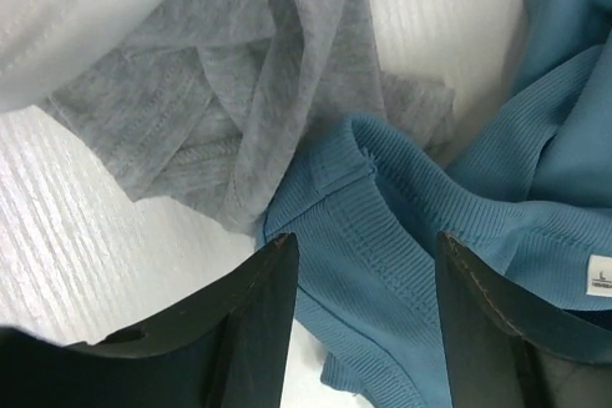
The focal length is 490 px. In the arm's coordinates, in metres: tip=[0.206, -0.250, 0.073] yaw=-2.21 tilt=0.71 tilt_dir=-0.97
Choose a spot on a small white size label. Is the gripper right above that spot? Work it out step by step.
Small white size label: at (602, 268)
Spot straight below the gripper: (351, 228)
Offset right in the image ≈ 0.095 m
Offset up in the image ≈ -0.023 m
Image right, in the arm's axes = (cos(yaw), sin(yaw)) = (cos(-2.21), sin(-2.21)) = (-0.597, -0.803)
Image up, in the arm's axes = (-sin(yaw), cos(yaw)) = (0.803, -0.597)
Move = offset right * image right + offset up * image up = 0.095 * (-0.597, -0.803) + (-0.023) * (0.803, -0.597) = (-0.075, -0.063) m
Target = tip + move = (0.206, -0.250) + (-0.075, -0.063) = (0.131, -0.313) m
Length of the move = sqrt((-0.075)^2 + (-0.063)^2) = 0.098 m
Lined up (within 0.02 m)? 0.098 >= 0.02, so no
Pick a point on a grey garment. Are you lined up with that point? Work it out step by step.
Grey garment: at (253, 56)
Spot straight below the gripper: (351, 228)
Offset right in the image ≈ -0.030 m
Offset up in the image ≈ 0.057 m
Image right, in the arm's axes = (cos(yaw), sin(yaw)) = (cos(-2.21), sin(-2.21)) = (-0.597, -0.803)
Image up, in the arm's axes = (-sin(yaw), cos(yaw)) = (0.803, -0.597)
Move = offset right * image right + offset up * image up = -0.030 * (-0.597, -0.803) + 0.057 * (0.803, -0.597) = (0.064, -0.010) m
Target = tip + move = (0.206, -0.250) + (0.064, -0.010) = (0.270, -0.260) m
Length of the move = sqrt(0.064^2 + (-0.010)^2) = 0.065 m
Lined up (within 0.02 m)? 0.065 >= 0.02, so no
